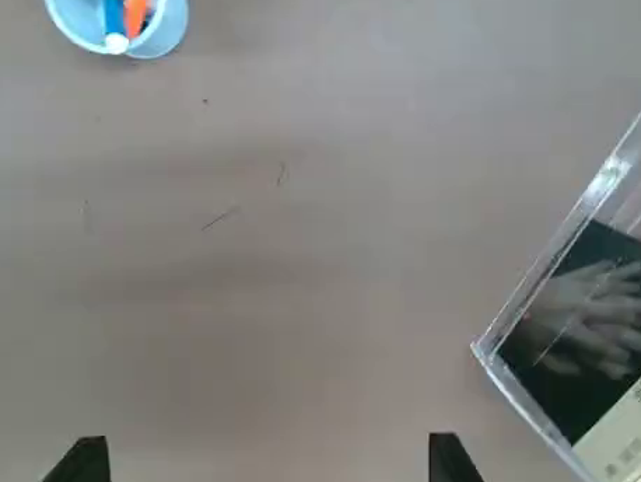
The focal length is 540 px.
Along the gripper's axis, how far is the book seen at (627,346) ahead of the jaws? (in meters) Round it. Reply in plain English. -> 0.26 m forward.
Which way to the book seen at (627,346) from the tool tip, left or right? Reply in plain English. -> Right.
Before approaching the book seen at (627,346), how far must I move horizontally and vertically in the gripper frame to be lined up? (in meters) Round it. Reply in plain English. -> It's 0.26 m right and 0.05 m down.
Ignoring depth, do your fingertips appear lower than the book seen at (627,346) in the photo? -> Yes.
